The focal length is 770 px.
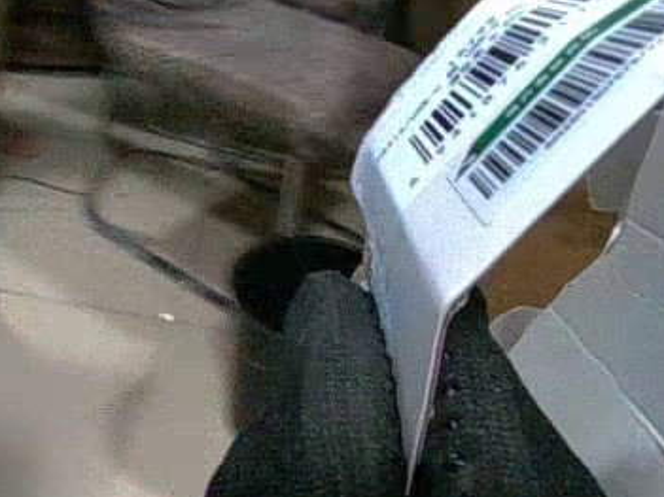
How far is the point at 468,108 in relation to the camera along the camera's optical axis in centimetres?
8.3

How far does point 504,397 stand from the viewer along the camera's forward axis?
66 millimetres

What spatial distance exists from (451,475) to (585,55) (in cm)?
3.9

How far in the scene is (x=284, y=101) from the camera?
3.389ft

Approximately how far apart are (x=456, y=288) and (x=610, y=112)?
1.9cm

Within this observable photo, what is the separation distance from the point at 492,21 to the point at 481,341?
4.2cm

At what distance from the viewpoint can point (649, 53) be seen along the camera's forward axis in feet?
0.208

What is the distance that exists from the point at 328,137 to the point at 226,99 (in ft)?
0.523

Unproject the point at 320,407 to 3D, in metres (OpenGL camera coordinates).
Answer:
(-0.001, -0.013, -0.066)

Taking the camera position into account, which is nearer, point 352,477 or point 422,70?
point 352,477

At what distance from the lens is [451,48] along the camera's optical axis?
0.325 feet

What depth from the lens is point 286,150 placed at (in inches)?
41.39

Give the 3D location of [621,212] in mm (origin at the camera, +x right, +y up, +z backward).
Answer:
(72, 9, -195)

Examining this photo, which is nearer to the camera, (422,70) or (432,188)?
(432,188)

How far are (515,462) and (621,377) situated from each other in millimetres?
137

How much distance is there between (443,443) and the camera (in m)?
0.064

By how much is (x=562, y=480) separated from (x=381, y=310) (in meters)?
0.026

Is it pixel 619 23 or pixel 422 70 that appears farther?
pixel 422 70

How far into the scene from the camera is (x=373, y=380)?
0.070m

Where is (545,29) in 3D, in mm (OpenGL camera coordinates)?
(22, 23, -80)

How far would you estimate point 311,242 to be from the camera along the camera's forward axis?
107.2cm
